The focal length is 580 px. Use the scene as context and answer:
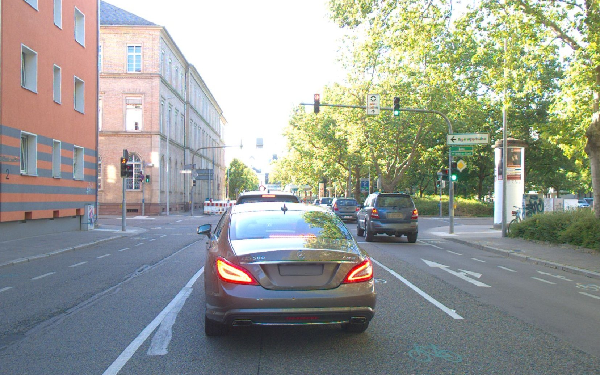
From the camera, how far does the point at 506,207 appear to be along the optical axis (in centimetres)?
2841

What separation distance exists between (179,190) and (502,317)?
156 feet

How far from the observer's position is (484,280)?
11.4m

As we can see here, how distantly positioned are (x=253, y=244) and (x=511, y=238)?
17932mm

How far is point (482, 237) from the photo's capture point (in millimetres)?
22613

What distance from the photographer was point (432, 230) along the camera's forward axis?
28301mm

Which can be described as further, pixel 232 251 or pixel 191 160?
pixel 191 160

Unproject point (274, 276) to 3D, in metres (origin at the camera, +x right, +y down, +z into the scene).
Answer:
(-0.25, 0.81, 5.62)

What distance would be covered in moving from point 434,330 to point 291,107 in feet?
215

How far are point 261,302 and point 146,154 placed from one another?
132 feet

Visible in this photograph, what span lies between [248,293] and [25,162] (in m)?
17.2

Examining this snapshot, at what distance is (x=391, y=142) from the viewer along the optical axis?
48.0m

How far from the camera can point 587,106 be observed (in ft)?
59.7

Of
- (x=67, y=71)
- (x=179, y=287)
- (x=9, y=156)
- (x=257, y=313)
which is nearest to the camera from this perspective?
(x=257, y=313)

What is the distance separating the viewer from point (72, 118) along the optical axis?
2376 cm

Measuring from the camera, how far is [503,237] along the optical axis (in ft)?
72.9

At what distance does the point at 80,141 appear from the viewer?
24745mm

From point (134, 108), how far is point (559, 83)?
34.1 meters

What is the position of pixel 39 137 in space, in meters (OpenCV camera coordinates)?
(-9.16, -1.67, 20.41)

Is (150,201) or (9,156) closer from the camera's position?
(9,156)

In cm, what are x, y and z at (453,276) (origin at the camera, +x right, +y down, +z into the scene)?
(315, 173, 1202)

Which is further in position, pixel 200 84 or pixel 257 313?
pixel 200 84

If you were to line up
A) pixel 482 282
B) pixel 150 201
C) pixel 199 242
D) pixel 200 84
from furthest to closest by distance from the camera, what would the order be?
pixel 200 84 → pixel 150 201 → pixel 199 242 → pixel 482 282
